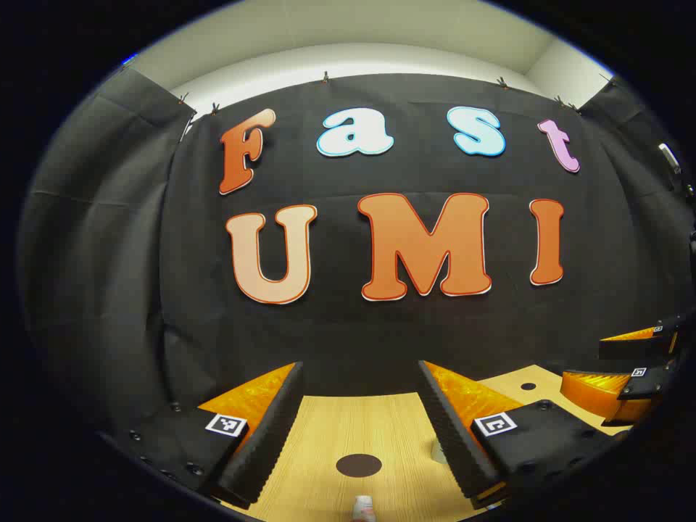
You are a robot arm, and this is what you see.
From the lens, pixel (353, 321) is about 587 mm away.
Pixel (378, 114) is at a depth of 623 mm.
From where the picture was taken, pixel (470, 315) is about 558 mm away.
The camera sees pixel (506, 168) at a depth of 567 mm.
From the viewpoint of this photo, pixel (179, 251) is 602 mm away.
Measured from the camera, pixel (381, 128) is 620 mm away.
